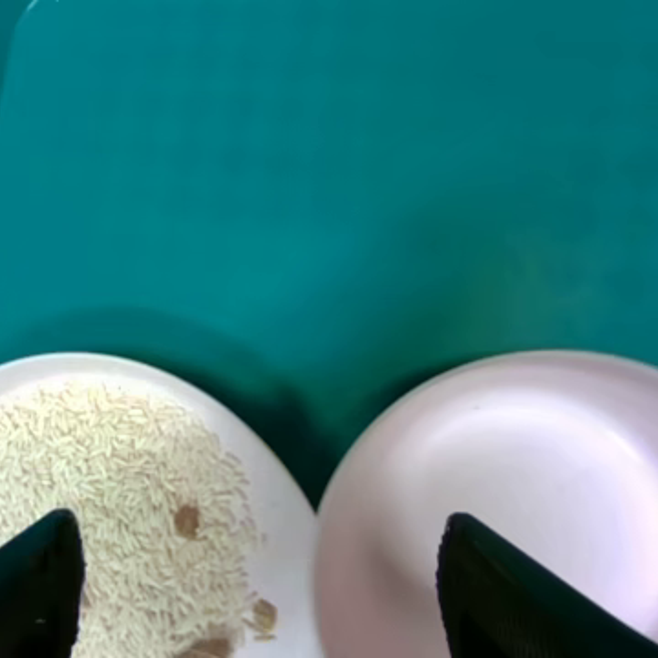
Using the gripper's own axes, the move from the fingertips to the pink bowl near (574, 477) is 96 millimeters right, 46 millimeters down and 73 millimeters forward.
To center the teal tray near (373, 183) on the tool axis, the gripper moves 39 millimeters right and 32 millimeters up.
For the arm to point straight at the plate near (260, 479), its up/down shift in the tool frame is 53 millimeters down.
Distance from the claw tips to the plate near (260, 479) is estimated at 97 millimeters.
